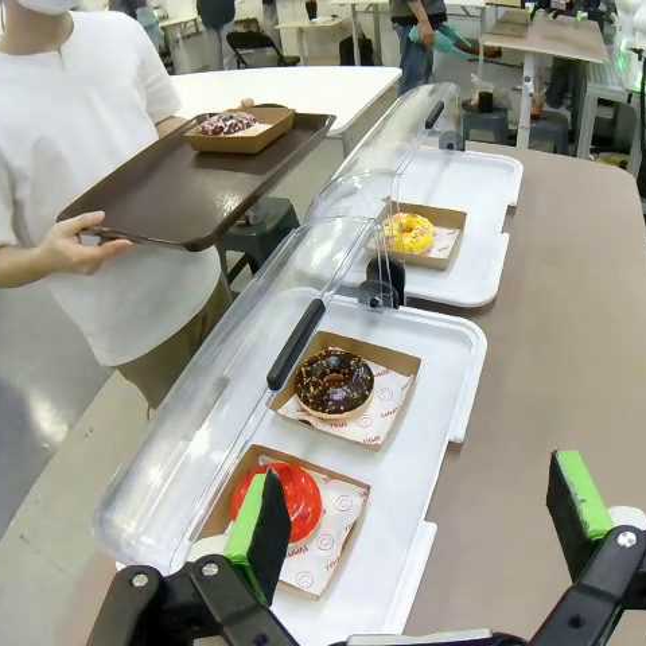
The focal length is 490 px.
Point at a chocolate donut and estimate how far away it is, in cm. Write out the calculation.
Location: (337, 380)
Opposite edges: (300, 401), (369, 366)
Apparent size = sqrt((369 - 300)^2 + (401 - 366)^2) = 77 px
True size ≈ 9.0 cm
Distance = focal length * true size / apparent size = 490 * 9.0 / 77 = 57.3 cm
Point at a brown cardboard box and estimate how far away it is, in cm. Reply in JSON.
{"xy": [405, 364], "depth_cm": 59.0}
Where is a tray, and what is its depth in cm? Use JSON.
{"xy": [175, 195], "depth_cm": 61.0}
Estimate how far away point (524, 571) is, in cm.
43.1
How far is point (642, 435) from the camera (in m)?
0.52
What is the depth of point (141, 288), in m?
0.75
